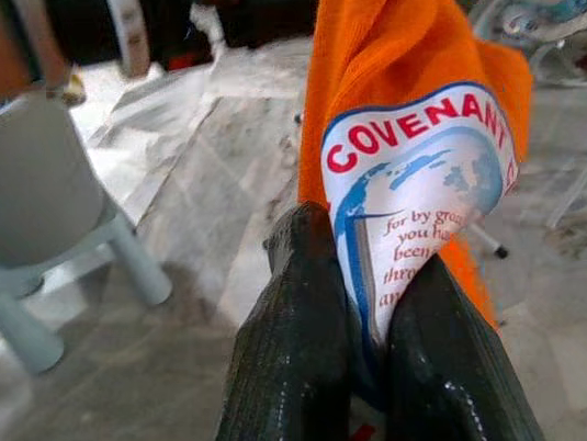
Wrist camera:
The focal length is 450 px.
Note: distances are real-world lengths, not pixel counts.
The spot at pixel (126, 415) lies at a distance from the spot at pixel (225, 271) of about 0.359 m.
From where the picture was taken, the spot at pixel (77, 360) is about 0.961 m away.
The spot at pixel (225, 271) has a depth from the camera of 1.080 m.
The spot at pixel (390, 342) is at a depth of 0.063 m.
